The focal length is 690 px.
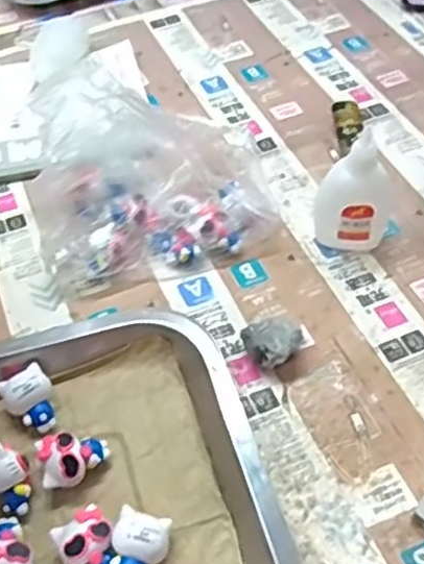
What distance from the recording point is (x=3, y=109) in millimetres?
527

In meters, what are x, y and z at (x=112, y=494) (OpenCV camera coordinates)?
(-0.050, 0.106, 0.342)

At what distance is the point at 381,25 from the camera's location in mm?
603

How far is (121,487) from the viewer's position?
34.4cm

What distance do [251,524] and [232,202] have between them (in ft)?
0.665

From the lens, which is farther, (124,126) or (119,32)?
(119,32)

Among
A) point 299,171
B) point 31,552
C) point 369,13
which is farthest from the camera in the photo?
point 369,13

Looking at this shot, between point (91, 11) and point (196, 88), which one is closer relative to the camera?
point (196, 88)

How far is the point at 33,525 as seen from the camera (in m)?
0.335

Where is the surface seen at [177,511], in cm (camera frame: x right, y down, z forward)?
(-1.7, 11.2, 33.7)

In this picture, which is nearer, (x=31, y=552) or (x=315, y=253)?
(x=31, y=552)

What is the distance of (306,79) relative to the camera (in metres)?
0.558

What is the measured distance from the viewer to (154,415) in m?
0.369

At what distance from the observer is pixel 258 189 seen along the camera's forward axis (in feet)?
1.432

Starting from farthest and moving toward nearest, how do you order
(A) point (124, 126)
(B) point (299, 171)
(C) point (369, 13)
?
(C) point (369, 13), (B) point (299, 171), (A) point (124, 126)

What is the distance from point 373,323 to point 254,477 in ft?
0.432

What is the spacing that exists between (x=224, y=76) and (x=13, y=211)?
0.213 m

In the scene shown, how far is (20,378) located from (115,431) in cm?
5.8

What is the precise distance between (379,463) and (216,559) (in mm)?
98

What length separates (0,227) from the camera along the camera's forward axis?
461 mm

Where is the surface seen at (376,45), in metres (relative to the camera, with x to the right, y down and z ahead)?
(0.139, -0.202, 0.586)

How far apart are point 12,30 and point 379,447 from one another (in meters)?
0.478

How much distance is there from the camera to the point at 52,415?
36.1cm
